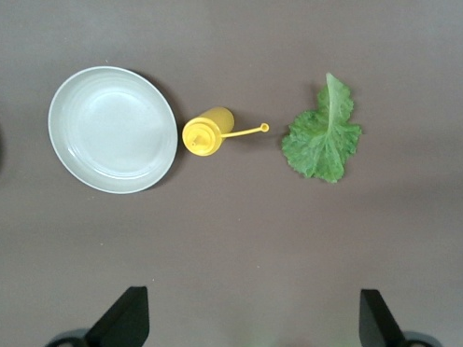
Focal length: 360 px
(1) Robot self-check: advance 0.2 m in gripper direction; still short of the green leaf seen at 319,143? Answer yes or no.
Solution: yes
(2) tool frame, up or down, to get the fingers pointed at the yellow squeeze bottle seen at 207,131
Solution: Move the gripper up.
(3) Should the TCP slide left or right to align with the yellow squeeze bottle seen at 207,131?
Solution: Looks like left.
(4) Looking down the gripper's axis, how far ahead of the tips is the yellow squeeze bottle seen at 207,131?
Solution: Roughly 0.271 m.
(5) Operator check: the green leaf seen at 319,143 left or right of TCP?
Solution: Right, that's it.
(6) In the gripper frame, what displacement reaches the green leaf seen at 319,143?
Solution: You'd move 0.074 m right, 0.048 m up and 0.408 m forward.
